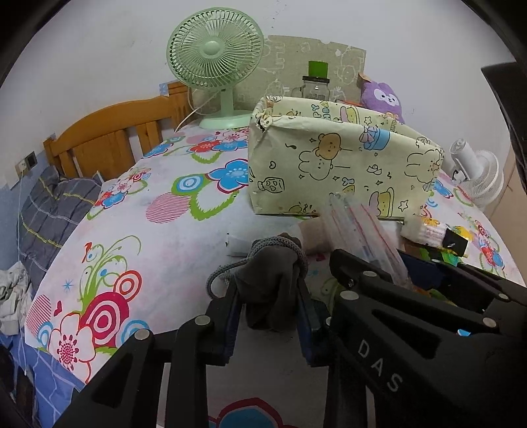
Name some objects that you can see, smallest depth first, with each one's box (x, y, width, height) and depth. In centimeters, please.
clear plastic bag: [321, 193, 92, 96], 13.2 cm
cartoon fabric storage box: [248, 96, 196, 122], 14.9 cm
white cloth: [25, 126, 274, 256], 16.4 cm
glass jar: [291, 76, 39, 25], 40.9 cm
purple plush toy: [361, 80, 43, 43], 43.2 cm

